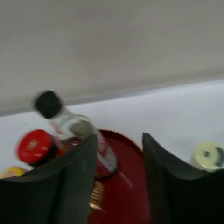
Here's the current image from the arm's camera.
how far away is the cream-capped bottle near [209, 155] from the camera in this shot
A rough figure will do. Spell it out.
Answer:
twenty-eight centimetres
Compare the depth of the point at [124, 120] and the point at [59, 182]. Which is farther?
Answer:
the point at [124, 120]
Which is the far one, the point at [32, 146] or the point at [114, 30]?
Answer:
the point at [114, 30]
